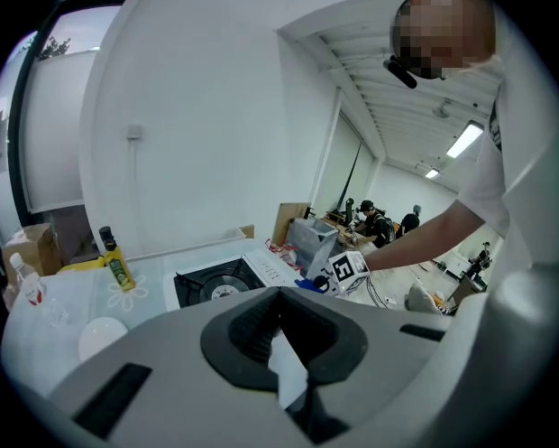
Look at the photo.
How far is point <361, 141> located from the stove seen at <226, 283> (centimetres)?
396.5 cm
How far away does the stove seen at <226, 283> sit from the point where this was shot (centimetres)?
33.2 cm
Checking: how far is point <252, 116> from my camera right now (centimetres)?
90.5 cm
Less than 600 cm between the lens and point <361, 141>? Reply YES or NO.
YES
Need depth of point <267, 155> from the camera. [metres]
1.170 m
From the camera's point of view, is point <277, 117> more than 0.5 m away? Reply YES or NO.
YES
